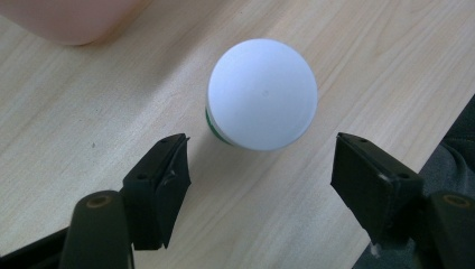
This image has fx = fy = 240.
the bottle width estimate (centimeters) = 4.0
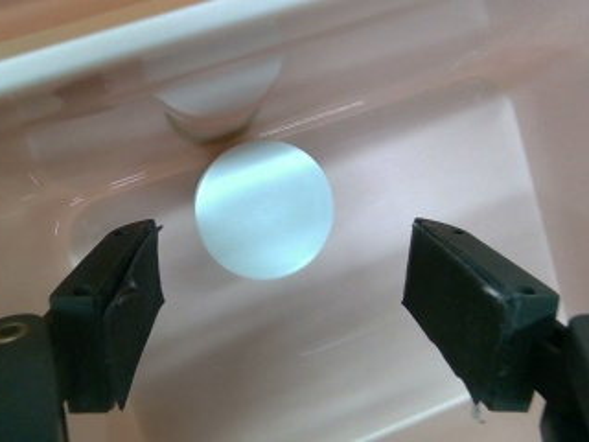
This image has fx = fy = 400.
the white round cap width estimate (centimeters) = 3.9
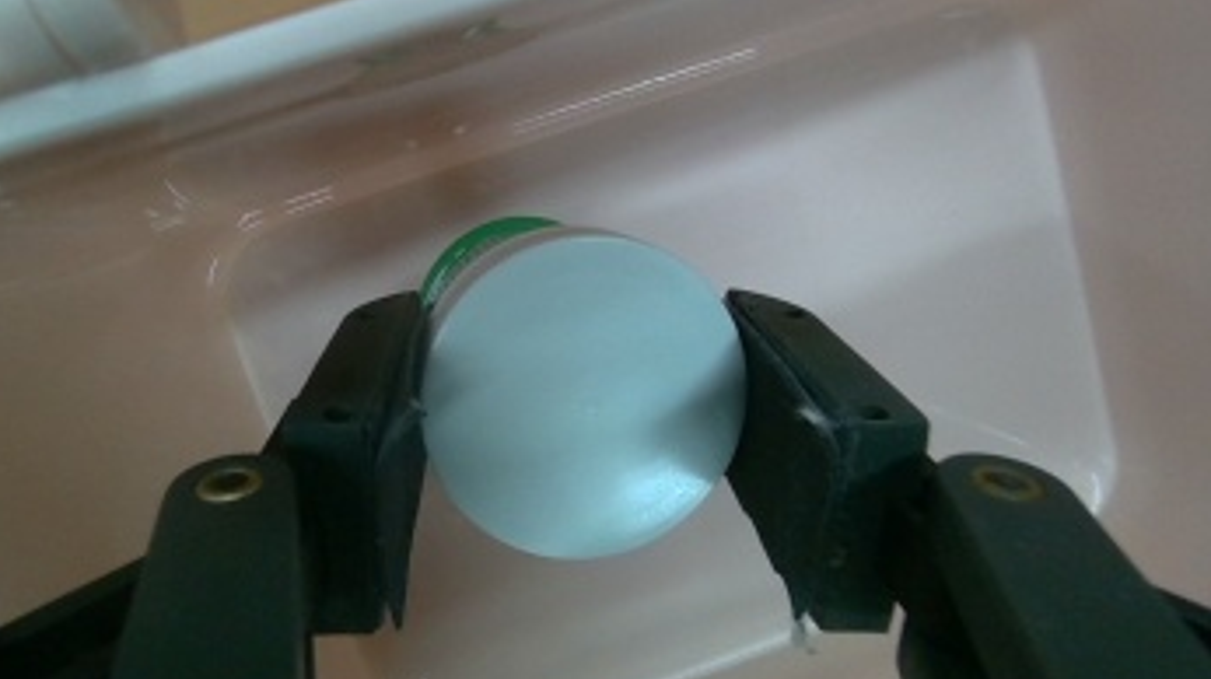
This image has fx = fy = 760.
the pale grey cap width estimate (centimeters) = 3.8
